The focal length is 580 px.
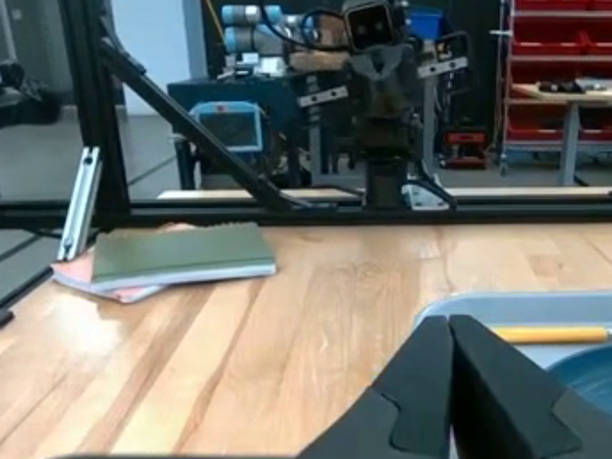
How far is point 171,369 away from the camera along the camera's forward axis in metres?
0.436

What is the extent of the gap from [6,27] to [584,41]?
4150 mm

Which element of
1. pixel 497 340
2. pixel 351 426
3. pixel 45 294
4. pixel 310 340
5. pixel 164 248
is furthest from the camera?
pixel 164 248

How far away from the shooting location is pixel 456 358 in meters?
0.083

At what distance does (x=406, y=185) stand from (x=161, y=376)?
44.3 cm

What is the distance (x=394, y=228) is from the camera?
705 millimetres

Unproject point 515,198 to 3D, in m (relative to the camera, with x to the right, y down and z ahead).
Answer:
(0.286, -0.043, 0.756)

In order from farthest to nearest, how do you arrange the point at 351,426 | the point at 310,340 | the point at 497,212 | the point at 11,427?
1. the point at 497,212
2. the point at 310,340
3. the point at 11,427
4. the point at 351,426

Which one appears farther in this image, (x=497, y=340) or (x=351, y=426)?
(x=497, y=340)

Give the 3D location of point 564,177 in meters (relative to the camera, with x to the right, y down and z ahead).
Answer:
(1.520, -0.310, 3.203)

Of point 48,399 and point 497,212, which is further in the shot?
point 497,212

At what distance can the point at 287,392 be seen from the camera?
397mm

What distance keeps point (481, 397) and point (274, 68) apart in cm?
258.2

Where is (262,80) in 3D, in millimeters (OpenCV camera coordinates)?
(-176, -635, 2520)

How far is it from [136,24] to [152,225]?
3.713 m

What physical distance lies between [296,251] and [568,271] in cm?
29.3

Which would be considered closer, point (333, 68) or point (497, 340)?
point (497, 340)

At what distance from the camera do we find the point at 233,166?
29.28 inches

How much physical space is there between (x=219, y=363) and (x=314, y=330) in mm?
83

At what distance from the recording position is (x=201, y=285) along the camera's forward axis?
1.886 feet

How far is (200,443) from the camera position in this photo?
1.164 ft

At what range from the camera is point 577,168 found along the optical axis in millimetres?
3741

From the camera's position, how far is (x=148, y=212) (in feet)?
2.503
